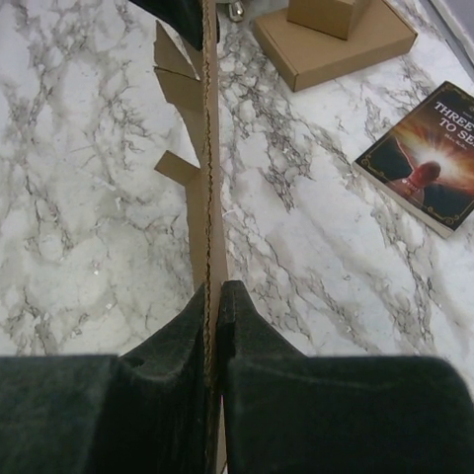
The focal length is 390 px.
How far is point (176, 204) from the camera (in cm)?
47.6
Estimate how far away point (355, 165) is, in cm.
49.4
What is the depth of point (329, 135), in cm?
52.0
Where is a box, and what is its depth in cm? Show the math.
Position in the image: (331, 17)
Edges: (287, 19), (359, 19)
Apparent size = 359 - 287 = 72 px
True size ~ 10.1 cm
Depth = focal length * true size / apparent size = 390 * 10.1 / 72 = 54.7 cm
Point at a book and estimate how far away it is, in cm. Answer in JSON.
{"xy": [445, 155], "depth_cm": 49.4}
